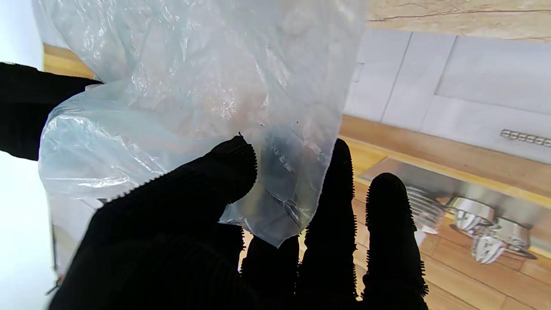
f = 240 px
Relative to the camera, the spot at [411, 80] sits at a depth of 31 cm.
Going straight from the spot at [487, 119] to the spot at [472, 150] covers 4 cm.
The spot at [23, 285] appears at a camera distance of 110 cm.
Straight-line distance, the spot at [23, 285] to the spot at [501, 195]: 176 cm.
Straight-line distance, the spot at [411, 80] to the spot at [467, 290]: 27 cm.
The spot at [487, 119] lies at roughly 27 cm from the camera.
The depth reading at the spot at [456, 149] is 29 cm.
